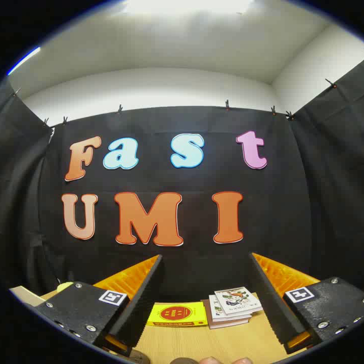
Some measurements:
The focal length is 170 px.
Seen from the camera, the spot at (x=304, y=148) lies at a depth of 35.5 in.
Looking at the spot at (x=206, y=84) and the spot at (x=148, y=219), the one further back is the spot at (x=206, y=84).
From where the picture was taken, the spot at (x=135, y=184) is about 34.2 in away.
